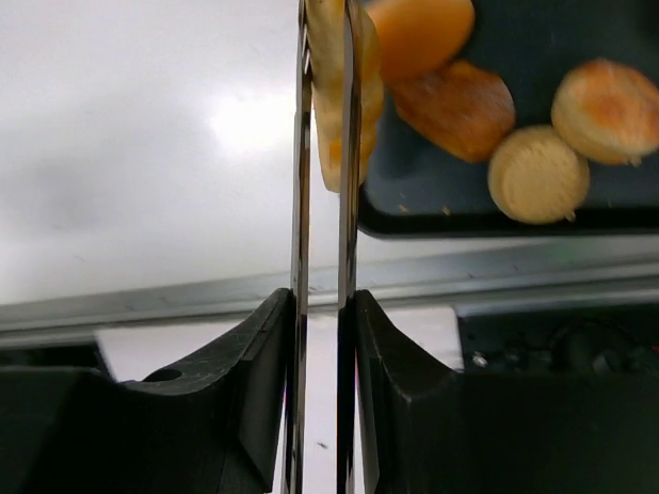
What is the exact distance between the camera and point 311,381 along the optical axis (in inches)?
16.63

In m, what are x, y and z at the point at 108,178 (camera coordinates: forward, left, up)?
(0.425, 0.224, 0.069)

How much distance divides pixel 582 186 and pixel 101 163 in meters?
0.43

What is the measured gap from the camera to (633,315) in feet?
1.01

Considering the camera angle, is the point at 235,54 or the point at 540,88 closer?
the point at 540,88

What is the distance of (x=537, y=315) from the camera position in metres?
0.33

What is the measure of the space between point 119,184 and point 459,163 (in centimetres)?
32.8

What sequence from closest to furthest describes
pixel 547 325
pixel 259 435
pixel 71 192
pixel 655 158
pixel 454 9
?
pixel 259 435, pixel 454 9, pixel 655 158, pixel 547 325, pixel 71 192

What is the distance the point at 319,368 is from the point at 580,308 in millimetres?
238

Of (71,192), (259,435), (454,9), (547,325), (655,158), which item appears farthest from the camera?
(71,192)

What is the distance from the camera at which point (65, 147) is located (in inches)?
16.89

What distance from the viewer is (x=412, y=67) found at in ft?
0.93

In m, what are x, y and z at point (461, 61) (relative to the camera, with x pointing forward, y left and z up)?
(0.295, -0.094, 0.133)

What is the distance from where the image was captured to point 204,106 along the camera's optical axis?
0.37 meters

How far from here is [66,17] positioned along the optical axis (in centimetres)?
38.2

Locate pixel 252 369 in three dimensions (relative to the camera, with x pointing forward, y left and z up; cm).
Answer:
(8.2, 1.5, -2.4)

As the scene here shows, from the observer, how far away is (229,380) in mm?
72

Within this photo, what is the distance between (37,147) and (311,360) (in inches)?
14.19

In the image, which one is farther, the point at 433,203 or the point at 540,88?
the point at 433,203

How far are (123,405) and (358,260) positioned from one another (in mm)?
336

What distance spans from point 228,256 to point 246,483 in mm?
346

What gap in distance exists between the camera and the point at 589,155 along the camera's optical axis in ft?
0.85

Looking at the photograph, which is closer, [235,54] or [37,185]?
[235,54]
